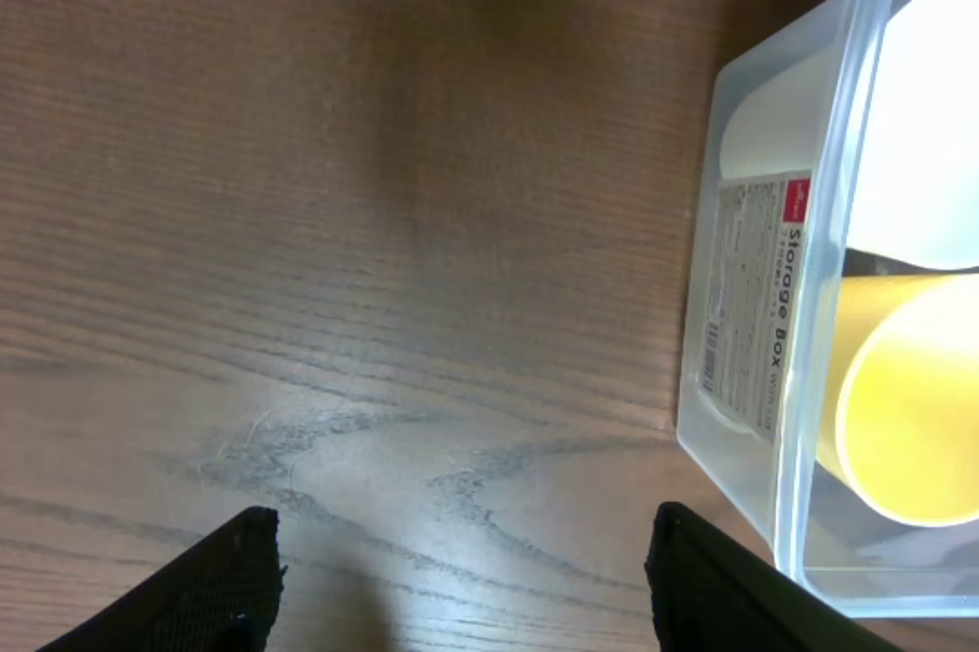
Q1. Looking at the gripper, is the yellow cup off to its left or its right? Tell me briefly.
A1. With respect to the fingers, the yellow cup is located on the right.

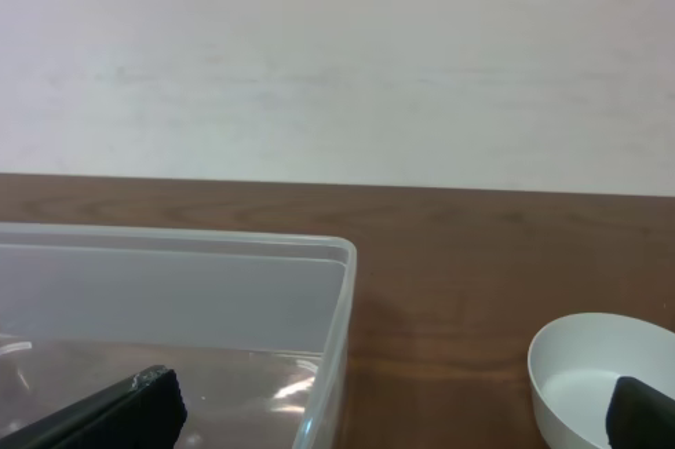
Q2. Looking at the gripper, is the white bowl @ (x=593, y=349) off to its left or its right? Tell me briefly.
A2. With respect to the fingers, the white bowl @ (x=593, y=349) is located on the right.

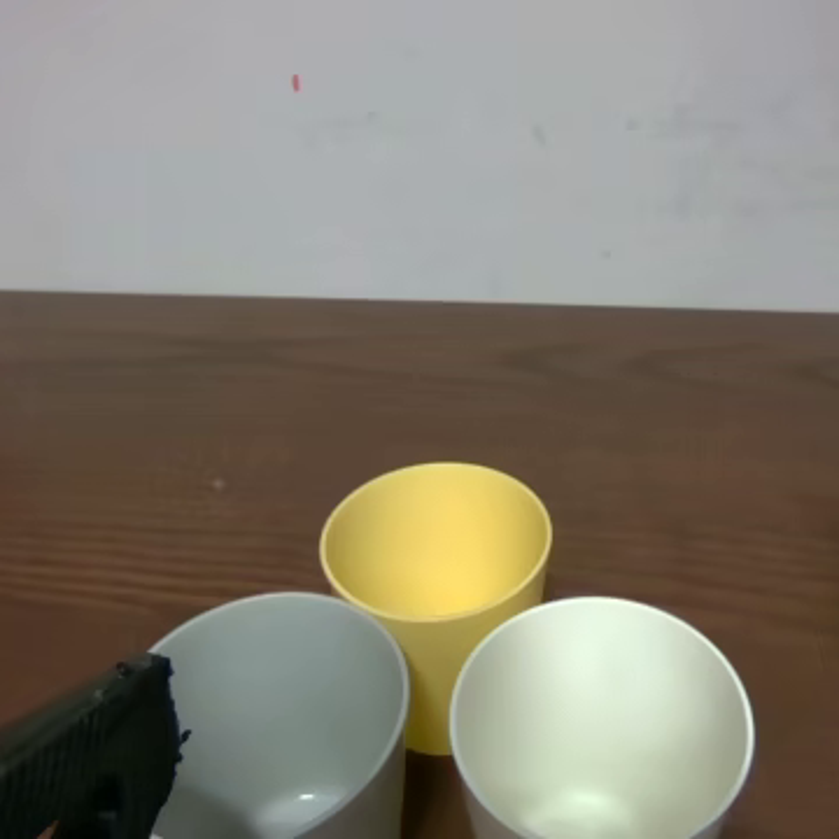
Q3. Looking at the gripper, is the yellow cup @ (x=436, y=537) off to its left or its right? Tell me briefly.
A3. With respect to the fingers, the yellow cup @ (x=436, y=537) is located on the left.

